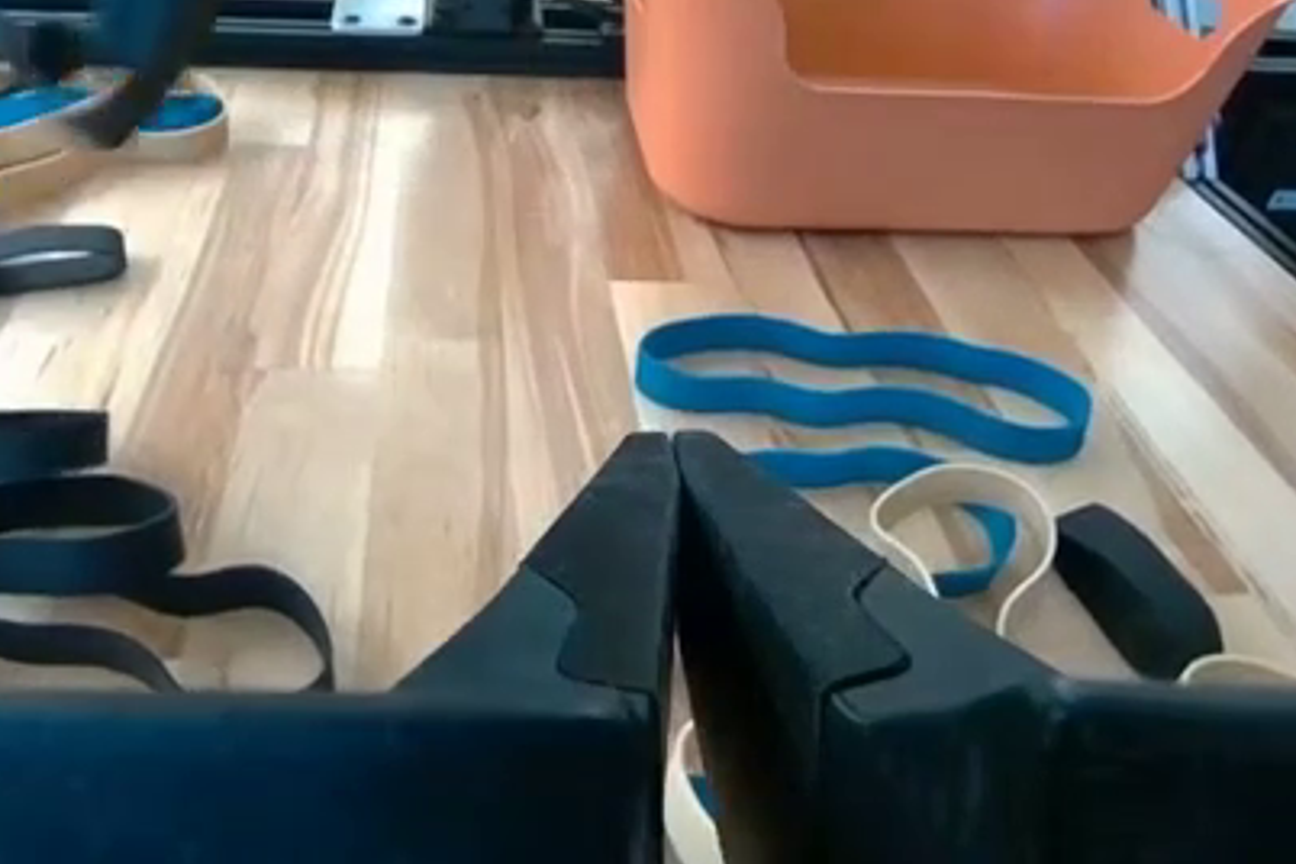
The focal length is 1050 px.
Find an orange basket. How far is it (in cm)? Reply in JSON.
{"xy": [933, 37], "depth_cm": 57.9}
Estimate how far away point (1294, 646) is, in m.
0.296
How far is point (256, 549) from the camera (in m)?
0.297
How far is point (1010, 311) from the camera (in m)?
0.428
